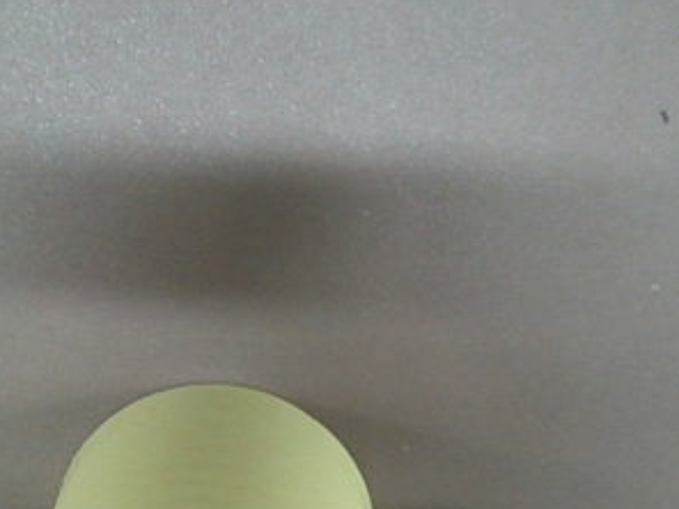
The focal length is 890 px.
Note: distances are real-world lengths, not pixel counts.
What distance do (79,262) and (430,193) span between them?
3.12 inches

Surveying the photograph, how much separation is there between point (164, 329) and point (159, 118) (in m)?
0.046

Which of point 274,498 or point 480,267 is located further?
point 480,267

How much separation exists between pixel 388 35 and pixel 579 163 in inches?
1.98

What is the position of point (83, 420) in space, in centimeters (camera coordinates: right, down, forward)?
(-5.9, 3.8, 19.9)

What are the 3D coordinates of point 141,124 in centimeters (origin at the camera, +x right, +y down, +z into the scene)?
(-4.3, -2.8, 19.3)

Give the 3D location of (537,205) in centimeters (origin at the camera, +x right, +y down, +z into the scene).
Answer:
(4.3, -1.0, 20.2)

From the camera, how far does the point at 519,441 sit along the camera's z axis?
20.7cm

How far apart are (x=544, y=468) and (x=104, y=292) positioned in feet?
0.361

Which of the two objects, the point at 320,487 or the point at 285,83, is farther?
the point at 285,83

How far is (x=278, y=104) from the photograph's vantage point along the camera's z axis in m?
0.195

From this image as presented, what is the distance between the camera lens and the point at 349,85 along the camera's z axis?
196 millimetres

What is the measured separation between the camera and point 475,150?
0.654ft

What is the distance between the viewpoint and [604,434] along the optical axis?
0.685 feet

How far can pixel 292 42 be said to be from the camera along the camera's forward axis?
0.635 feet

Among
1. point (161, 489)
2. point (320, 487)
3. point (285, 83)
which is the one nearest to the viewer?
point (161, 489)

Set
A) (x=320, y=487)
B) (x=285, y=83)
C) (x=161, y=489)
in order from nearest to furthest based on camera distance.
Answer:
(x=161, y=489) → (x=320, y=487) → (x=285, y=83)

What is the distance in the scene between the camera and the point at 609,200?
7.98 inches

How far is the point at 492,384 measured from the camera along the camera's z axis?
0.674 ft

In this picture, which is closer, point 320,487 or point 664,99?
point 320,487

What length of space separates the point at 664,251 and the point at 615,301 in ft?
0.050

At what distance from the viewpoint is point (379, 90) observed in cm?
19.6

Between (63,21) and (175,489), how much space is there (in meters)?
0.102
